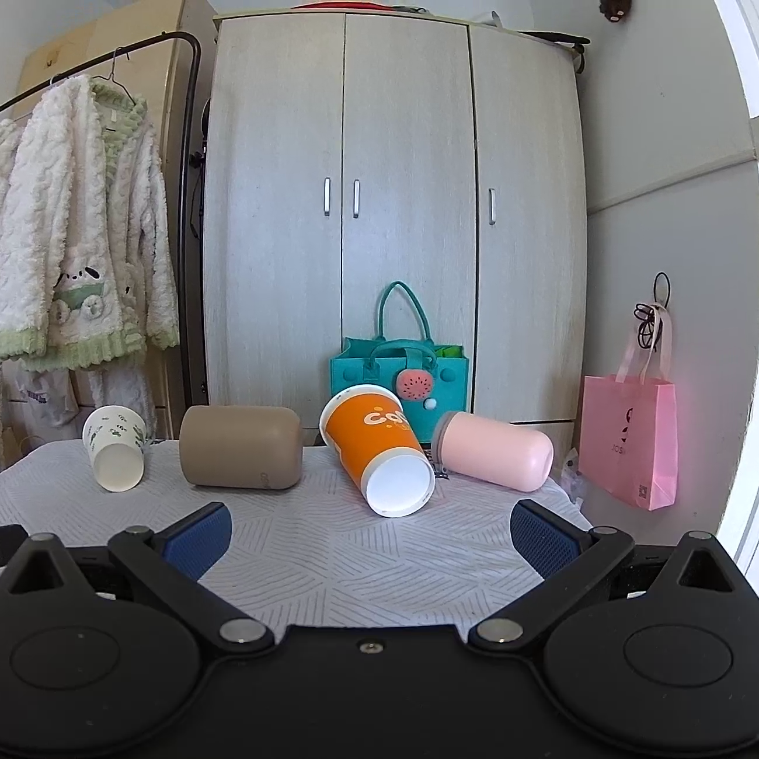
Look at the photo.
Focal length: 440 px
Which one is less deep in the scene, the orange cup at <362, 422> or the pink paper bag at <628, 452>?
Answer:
orange cup
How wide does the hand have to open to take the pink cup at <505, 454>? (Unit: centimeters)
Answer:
5.9
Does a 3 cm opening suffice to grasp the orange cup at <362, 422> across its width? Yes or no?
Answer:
no
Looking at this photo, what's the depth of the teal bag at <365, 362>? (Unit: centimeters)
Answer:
90.2
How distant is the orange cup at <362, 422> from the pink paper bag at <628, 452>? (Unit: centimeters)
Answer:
72.0
